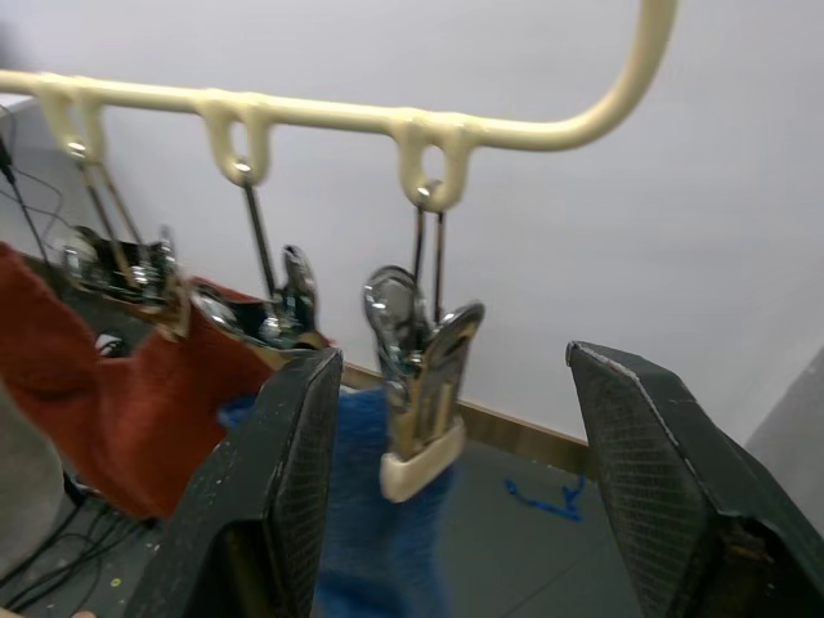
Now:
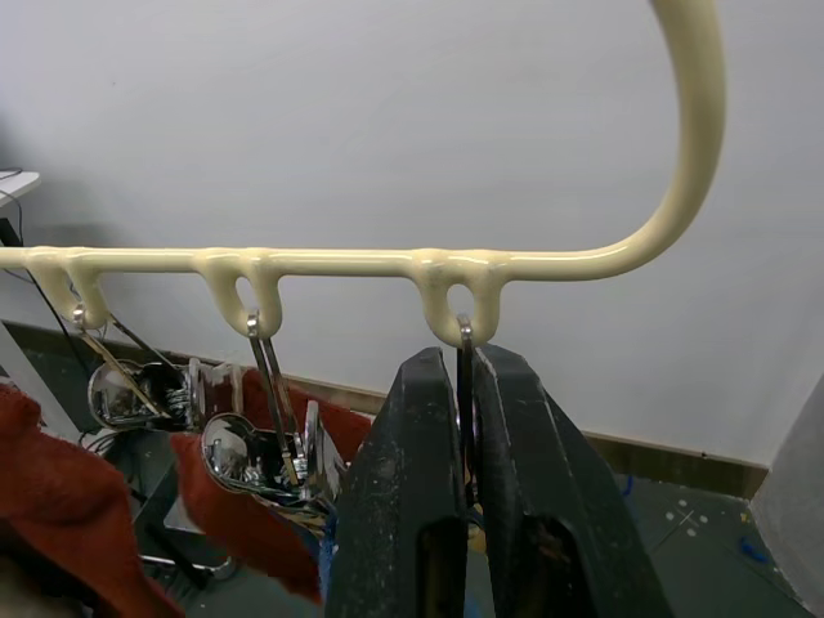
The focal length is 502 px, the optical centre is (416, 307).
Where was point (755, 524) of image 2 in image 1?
hidden
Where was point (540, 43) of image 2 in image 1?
[561, 37]
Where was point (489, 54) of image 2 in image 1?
[510, 41]
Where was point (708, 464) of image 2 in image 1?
hidden
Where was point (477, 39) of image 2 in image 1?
[500, 24]
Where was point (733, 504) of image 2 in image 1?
hidden
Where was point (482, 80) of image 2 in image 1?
[499, 66]
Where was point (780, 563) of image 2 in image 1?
hidden
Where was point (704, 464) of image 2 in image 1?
hidden
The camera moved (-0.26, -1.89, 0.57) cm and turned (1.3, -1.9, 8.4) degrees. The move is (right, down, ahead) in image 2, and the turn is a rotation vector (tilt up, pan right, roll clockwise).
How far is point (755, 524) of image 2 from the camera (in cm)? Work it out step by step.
Match in image 1: hidden, so can't triangulate
Depth by eye ≈ 89.5 cm
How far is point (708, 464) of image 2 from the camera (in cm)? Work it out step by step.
Match in image 1: hidden, so can't triangulate
Depth by eye ≈ 92.3 cm
